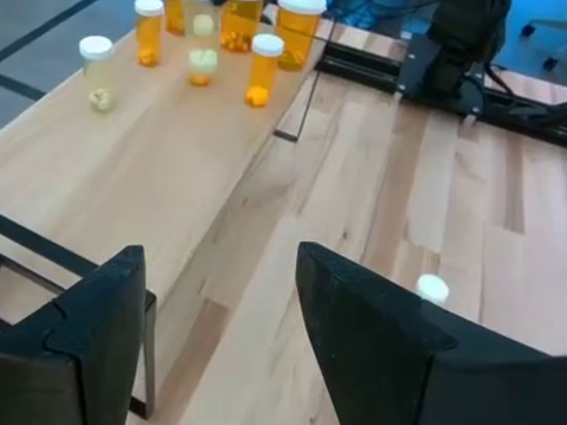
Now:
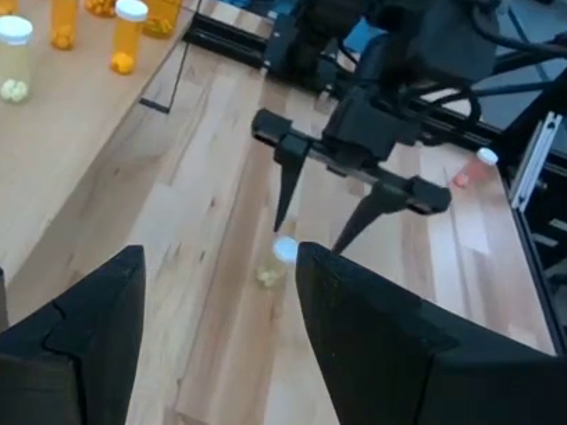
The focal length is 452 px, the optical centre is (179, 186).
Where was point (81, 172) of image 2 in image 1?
[220, 204]
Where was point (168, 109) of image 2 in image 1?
[297, 138]
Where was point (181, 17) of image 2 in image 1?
[313, 47]
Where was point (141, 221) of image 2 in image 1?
[268, 252]
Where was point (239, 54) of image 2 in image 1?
[370, 79]
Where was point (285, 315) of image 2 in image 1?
hidden
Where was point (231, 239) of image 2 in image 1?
hidden
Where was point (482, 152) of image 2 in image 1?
out of view
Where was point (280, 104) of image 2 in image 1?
[417, 130]
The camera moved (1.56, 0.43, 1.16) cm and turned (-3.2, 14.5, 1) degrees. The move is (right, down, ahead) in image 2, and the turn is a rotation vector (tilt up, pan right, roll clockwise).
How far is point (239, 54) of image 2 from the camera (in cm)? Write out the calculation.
Match in image 1: (370, 79)
Lens distortion: small
Corrected for the turn = (370, 79) rotated by (3.2, -14.5, -1) degrees = (246, 58)
Parallax in x = 246 - 239 = 7 px, too small to triangulate
Estimated depth ≈ 75.3 cm
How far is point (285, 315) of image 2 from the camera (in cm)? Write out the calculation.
Match in image 1: hidden, so can't triangulate
Estimated depth ≈ 45.3 cm
